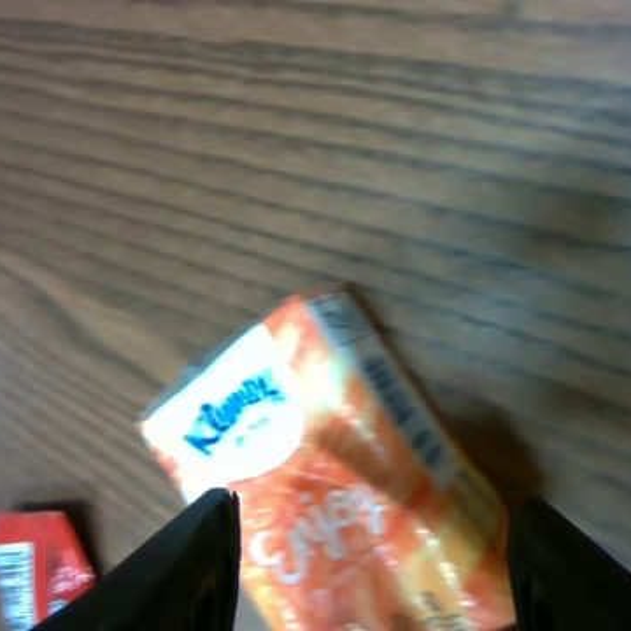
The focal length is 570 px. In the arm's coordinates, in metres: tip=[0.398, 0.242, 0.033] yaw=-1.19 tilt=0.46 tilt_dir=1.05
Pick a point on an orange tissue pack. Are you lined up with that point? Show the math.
Orange tissue pack: pixel (323, 458)
Where the gripper would land: (400, 490)
Error right in the picture: about -0.016 m
Error up in the picture: about 0.005 m
Picture right, in the arm's axes = (cos(yaw), sin(yaw)) = (cos(-1.19), sin(-1.19)) = (0.372, -0.928)
Picture up, in the arm's axes = (-sin(yaw), cos(yaw)) = (0.928, 0.372)
Move = error right * picture right + error up * picture up = -0.016 * (0.372, -0.928) + 0.005 * (0.928, 0.372) = (-0.001, 0.017) m
Goal = tip + move = (0.398, 0.242) + (-0.001, 0.017) = (0.397, 0.259) m
Length of the move = sqrt((-0.001)^2 + 0.017^2) = 0.017 m
Lined up (within 0.02 m)? 0.017 < 0.02, so yes
